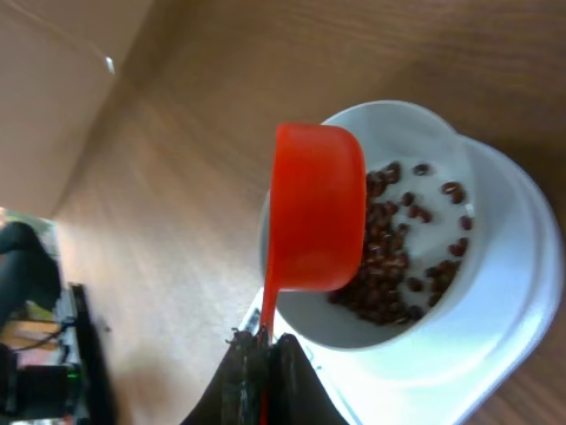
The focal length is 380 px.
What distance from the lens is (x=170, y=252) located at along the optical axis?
0.462 m

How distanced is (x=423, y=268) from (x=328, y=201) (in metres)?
0.108

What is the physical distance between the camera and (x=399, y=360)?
0.196 m

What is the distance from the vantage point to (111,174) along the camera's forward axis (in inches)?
27.04

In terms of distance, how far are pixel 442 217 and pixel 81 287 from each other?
62.3 centimetres

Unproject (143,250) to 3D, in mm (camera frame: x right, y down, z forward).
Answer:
(-190, 52, 515)

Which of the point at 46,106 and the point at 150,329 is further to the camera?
the point at 46,106

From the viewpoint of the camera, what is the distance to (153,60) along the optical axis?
700 millimetres

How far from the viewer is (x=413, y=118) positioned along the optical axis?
0.588 ft

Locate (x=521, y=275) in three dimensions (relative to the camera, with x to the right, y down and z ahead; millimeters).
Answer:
(104, 28, 169)

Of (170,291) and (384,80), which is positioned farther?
(170,291)

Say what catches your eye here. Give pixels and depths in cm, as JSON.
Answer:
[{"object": "beans", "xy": [394, 255], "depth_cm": 20.4}, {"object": "scoop", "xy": [314, 207], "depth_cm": 10.6}]

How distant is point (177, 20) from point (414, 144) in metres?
0.613

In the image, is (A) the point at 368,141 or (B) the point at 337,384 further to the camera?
(B) the point at 337,384

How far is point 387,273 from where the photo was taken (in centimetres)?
20.3

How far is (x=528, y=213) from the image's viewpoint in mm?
173

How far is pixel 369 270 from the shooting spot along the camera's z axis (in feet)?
0.691

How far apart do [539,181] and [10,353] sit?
1.780 ft
